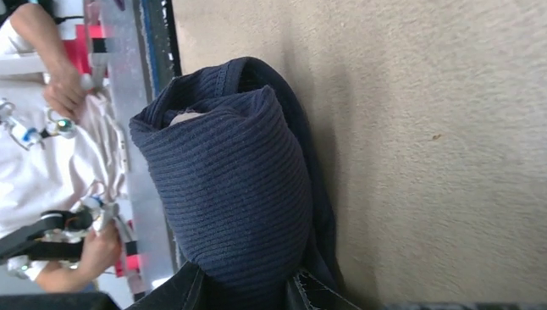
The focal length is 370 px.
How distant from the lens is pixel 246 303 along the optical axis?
0.340 ft

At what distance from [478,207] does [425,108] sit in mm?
24

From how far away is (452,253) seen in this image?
0.276 ft

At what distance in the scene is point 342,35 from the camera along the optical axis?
107 mm

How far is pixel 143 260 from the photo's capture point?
2.184 feet

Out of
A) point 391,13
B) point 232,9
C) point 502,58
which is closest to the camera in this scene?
point 502,58

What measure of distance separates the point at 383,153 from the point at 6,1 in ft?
9.894

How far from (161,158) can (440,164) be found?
2.76 inches

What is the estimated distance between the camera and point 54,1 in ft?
7.859

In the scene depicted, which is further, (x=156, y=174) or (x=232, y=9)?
(x=232, y=9)

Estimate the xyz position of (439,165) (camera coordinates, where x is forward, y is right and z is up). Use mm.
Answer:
(84, 37, -2)

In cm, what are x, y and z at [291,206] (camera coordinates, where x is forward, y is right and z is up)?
(10.4, 0.5, -1.5)

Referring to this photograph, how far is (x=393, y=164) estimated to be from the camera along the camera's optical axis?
9.7 cm

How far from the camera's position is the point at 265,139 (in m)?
0.097

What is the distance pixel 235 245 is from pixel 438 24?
0.073m

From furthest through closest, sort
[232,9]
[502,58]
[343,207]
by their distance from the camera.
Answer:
1. [232,9]
2. [343,207]
3. [502,58]

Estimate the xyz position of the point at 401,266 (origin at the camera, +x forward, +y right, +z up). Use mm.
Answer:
(99, 34, -30)

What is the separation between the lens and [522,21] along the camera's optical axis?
0.213 feet

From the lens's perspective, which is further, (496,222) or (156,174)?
(156,174)

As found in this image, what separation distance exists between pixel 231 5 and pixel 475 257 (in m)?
0.147

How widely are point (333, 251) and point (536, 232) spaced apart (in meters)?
0.064

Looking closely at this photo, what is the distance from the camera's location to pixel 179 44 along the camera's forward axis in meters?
0.266

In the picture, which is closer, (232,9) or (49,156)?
(232,9)
